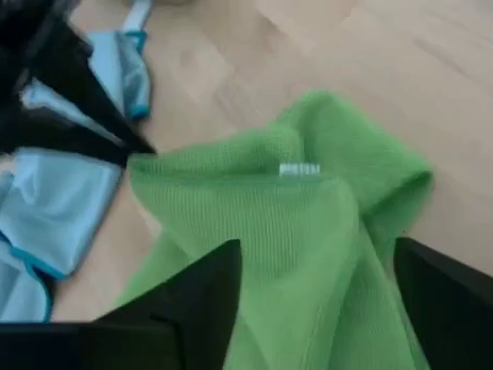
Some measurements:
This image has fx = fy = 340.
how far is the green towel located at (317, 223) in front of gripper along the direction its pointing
It's 7 cm.
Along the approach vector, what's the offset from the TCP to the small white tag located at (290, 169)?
Around 9 cm to go.
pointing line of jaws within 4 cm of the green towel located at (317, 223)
Yep
